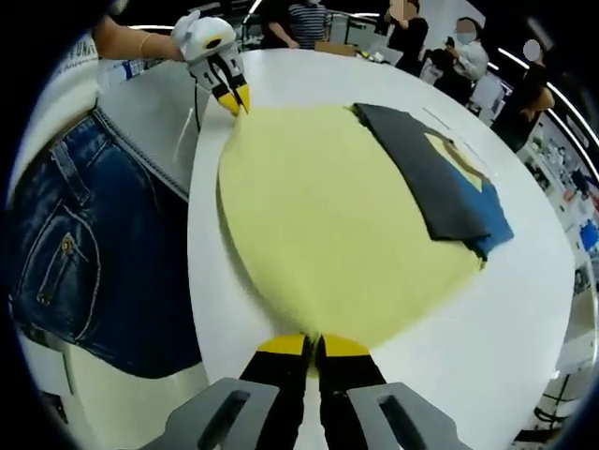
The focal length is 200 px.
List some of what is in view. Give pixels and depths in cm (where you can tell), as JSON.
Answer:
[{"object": "garment", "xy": [337, 225], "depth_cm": 17.9}, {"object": "cloth", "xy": [440, 179], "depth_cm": 22.1}, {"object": "table", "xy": [505, 329]}]

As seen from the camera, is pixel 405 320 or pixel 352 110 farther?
pixel 352 110

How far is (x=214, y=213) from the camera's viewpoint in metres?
0.185

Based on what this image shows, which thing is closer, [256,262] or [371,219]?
[256,262]

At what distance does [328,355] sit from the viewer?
8.2 centimetres

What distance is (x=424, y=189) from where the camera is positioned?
209 mm

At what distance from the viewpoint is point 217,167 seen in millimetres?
220

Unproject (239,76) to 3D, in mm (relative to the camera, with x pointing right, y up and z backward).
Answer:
(-110, 258, -220)

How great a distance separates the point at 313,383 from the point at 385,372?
5.6cm

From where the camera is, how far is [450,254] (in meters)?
0.170

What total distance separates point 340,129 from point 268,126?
0.362 feet

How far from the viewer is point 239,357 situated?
0.405 feet

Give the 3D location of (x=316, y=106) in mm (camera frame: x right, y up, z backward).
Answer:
(16, 250, -313)

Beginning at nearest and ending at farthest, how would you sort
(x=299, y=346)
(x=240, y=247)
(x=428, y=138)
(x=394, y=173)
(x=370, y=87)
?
(x=299, y=346)
(x=240, y=247)
(x=394, y=173)
(x=428, y=138)
(x=370, y=87)

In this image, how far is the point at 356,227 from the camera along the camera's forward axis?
18.0 centimetres

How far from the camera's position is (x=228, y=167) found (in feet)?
0.696

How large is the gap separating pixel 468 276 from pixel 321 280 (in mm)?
160

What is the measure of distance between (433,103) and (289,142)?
1.901ft
